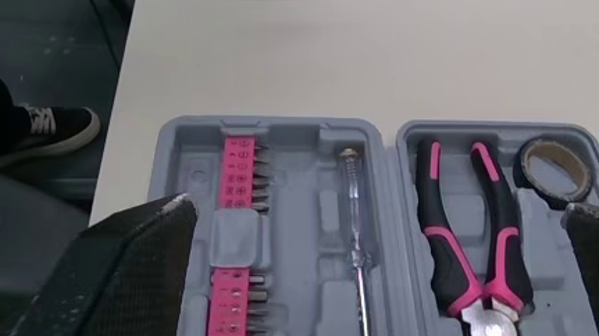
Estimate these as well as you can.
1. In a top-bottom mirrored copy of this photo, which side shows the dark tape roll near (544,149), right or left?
Right
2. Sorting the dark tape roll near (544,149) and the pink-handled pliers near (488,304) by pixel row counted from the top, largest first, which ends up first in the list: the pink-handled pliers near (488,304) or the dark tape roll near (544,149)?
The pink-handled pliers
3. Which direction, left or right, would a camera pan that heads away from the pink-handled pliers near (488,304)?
Left
